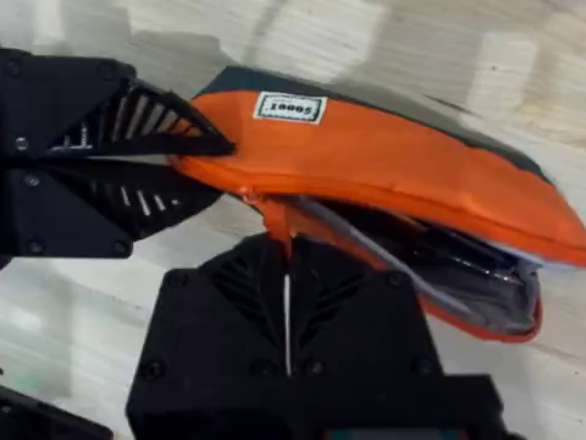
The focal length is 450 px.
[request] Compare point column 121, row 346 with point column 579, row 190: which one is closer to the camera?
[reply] point column 579, row 190
